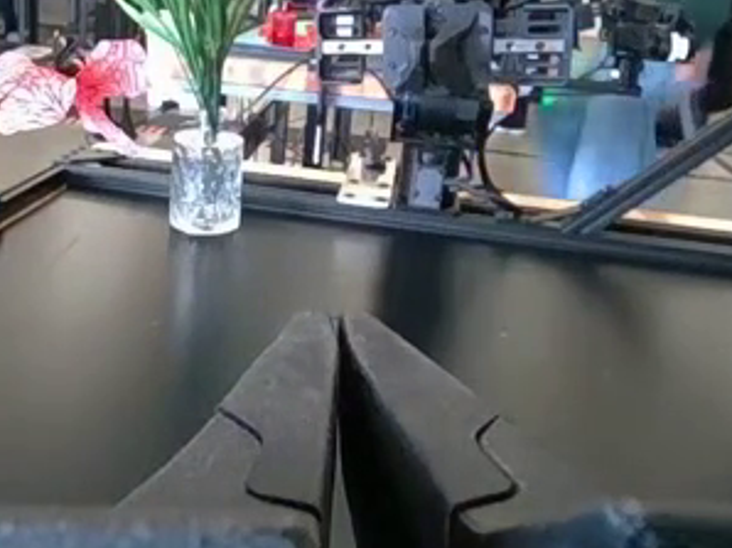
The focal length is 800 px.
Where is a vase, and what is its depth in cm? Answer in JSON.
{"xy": [205, 160], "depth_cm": 68.4}
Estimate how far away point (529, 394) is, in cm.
48.0
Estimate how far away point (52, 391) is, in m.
0.45
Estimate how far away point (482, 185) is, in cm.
78.9
